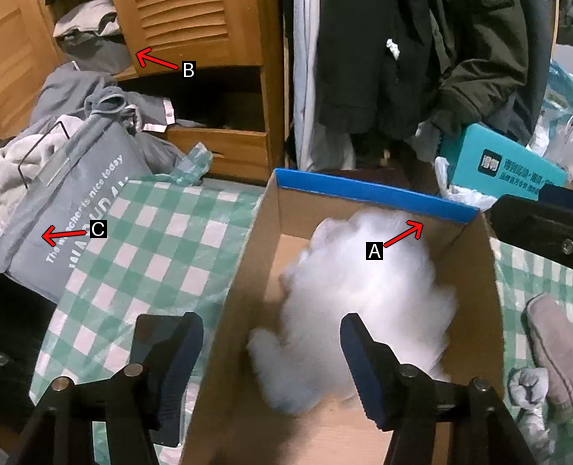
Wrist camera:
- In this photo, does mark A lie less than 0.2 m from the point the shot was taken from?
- no
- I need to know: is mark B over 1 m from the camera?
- no
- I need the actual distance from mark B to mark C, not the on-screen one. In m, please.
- 0.559 m
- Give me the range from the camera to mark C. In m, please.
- 0.279 m
